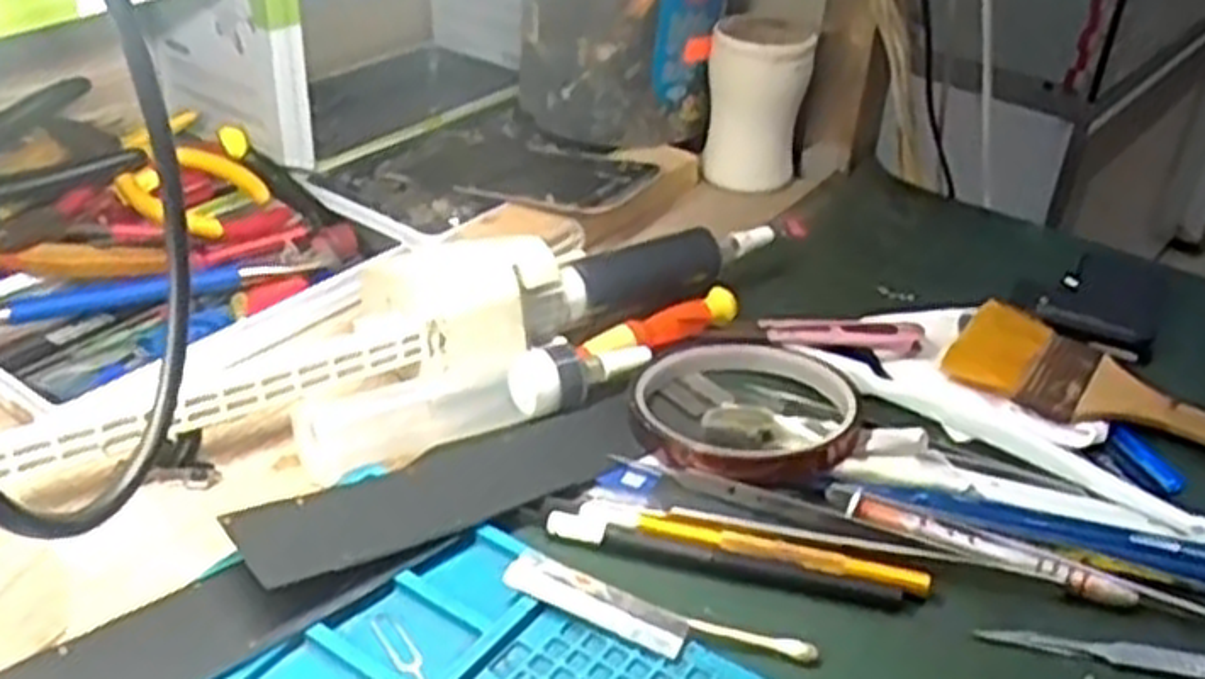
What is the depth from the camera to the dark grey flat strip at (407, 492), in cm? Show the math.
Edges: (241, 556), (628, 426)
Actual size parallel to the image plane: about 13.9 cm
Apparent size = sqrt((628 - 241)^2 + (556 - 426)^2) = 408 px
Focal length: about 1150 px
Distance from the camera = focal length * actual size / apparent size = 1150 * 13.9 / 408 = 39.2 cm
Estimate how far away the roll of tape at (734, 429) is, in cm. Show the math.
Edges: (634, 382), (859, 438)
Actual size parallel to the image plane: about 8.9 cm
Apparent size = sqrt((859 - 634)^2 + (438 - 382)^2) = 232 px
Distance from the camera = focal length * actual size / apparent size = 1150 * 8.9 / 232 = 44.1 cm
